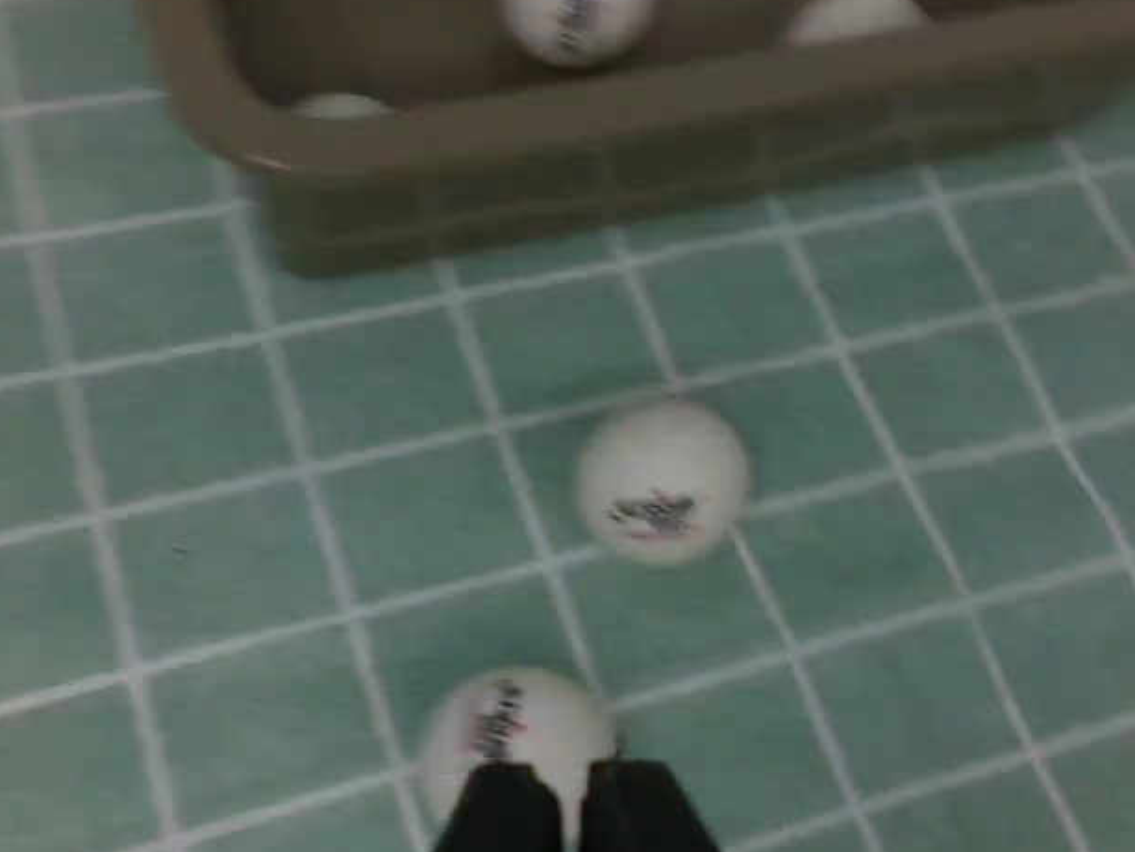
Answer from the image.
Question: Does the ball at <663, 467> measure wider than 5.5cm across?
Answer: No

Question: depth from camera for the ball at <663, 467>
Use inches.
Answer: 13.4in

